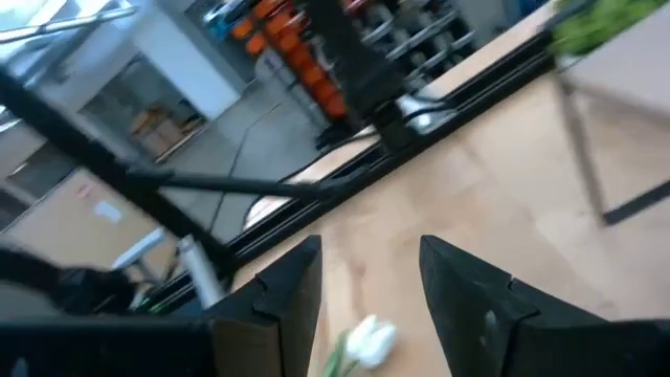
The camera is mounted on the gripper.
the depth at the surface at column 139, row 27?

444.4 cm

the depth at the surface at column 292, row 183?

52.3 cm

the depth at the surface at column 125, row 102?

467.6 cm

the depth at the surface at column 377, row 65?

43.1 cm

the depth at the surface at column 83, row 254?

230.4 cm

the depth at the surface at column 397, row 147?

49.9 cm

